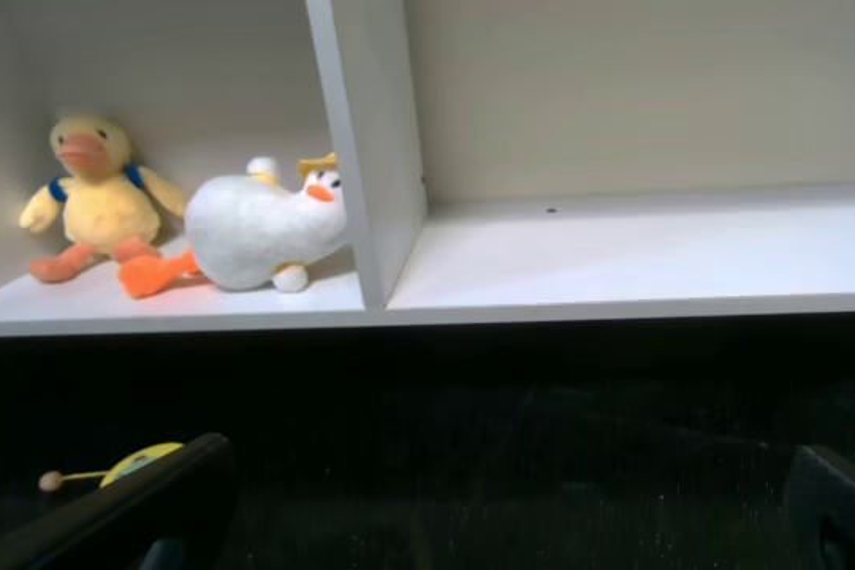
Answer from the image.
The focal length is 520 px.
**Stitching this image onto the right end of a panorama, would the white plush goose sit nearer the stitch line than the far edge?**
yes

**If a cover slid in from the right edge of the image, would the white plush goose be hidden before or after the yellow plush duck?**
before

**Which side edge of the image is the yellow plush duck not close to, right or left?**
right

